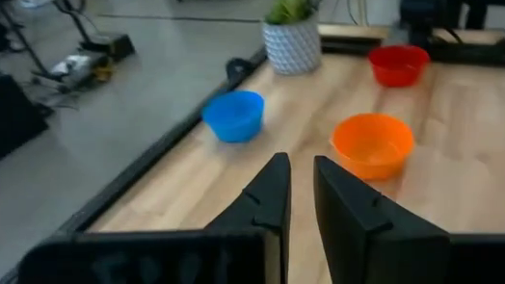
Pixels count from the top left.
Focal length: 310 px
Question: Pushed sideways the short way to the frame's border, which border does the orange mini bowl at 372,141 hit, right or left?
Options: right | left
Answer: right

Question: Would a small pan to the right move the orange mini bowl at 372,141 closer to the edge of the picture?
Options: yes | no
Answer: no

